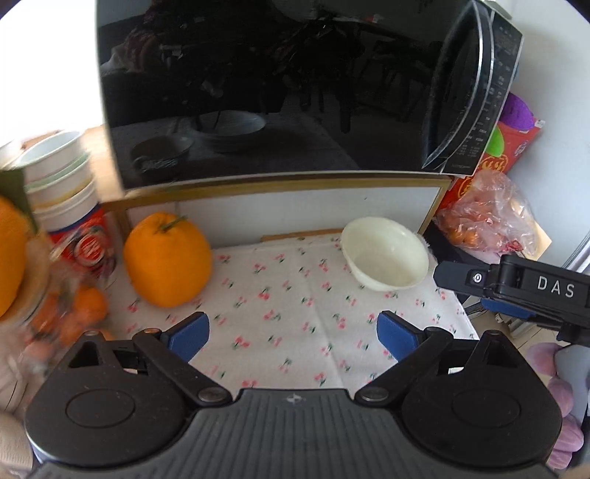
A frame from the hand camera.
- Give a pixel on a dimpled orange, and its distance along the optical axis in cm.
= (167, 260), 22.7 centimetres
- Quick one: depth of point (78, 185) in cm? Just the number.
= 19.0
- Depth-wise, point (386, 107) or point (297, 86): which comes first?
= point (297, 86)
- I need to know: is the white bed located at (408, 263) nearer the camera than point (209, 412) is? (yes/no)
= not in the image
